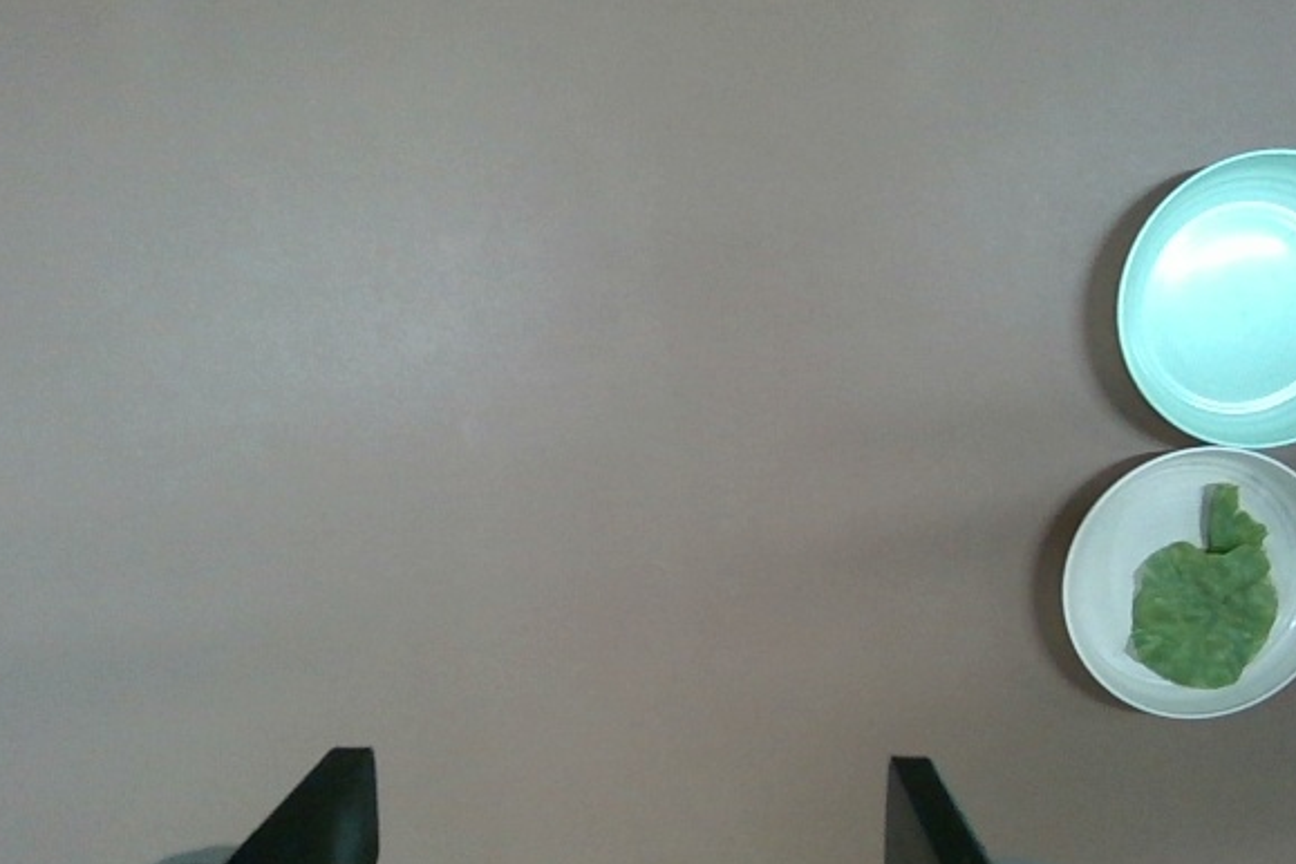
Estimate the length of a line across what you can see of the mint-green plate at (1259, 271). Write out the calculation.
Real size ≈ 19.7 cm
Opposite edges: (1256, 153), (1256, 446)
Size in pixels = 446 − 153 = 293 px
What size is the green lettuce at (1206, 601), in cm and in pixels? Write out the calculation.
Real size ≈ 12.5 cm
Opposite edges: (1148, 668), (1265, 536)
Size in pixels = √((1265 − 1148)² + (668 − 536)²) = 176 px
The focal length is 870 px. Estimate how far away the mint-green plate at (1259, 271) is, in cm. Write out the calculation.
Depth = focal length × real size ÷ size in pixels = 870 × 19.7 ÷ 293 = 58.5 cm
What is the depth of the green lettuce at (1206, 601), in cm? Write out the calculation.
Depth = focal length × real size ÷ size in pixels = 870 × 12.5 ÷ 176 = 61.8 cm
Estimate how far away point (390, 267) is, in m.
0.600
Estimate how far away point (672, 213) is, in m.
0.595
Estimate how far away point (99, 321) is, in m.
0.606
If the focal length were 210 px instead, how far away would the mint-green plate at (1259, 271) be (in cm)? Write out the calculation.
Depth = focal length × real size ÷ size in pixels = 210 × 19.7 ÷ 293 = 14.1 cm
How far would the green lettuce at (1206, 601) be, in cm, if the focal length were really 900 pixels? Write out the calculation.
Depth = focal length × real size ÷ size in pixels = 900 × 12.5 ÷ 176 = 63.9 cm
